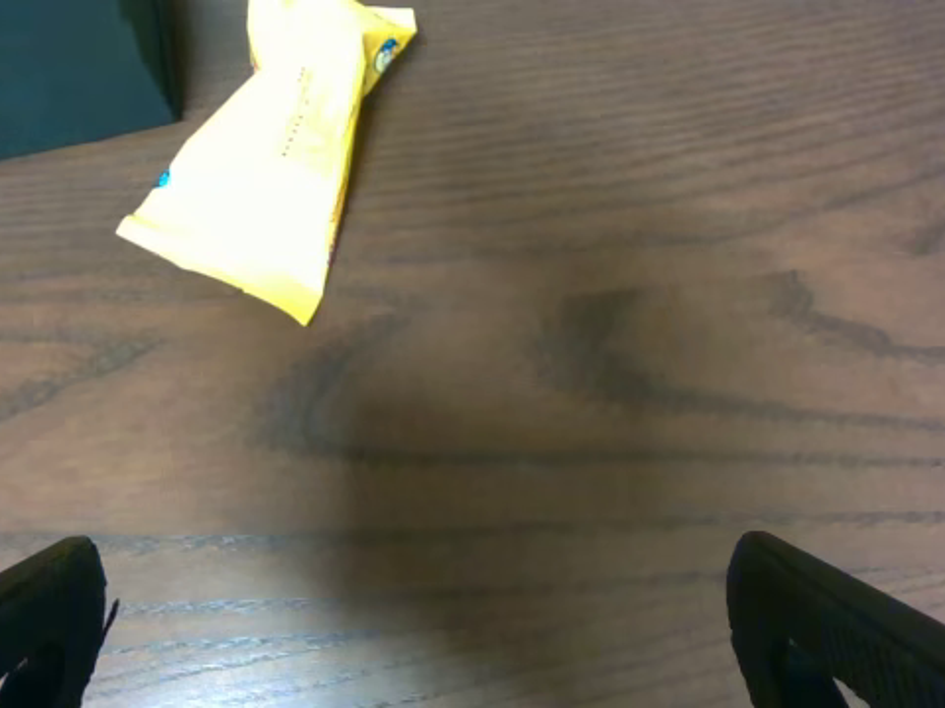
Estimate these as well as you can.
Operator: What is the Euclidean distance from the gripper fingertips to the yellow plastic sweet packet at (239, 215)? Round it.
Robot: 6 inches.
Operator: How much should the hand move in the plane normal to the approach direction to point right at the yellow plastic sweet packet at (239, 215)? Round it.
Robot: Left by 2 inches, then up by 1 inch.
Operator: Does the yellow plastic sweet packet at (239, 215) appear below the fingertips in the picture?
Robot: No.
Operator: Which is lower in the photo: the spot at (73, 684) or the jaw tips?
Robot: In the photo, the spot at (73, 684) appears lower than the jaw tips.
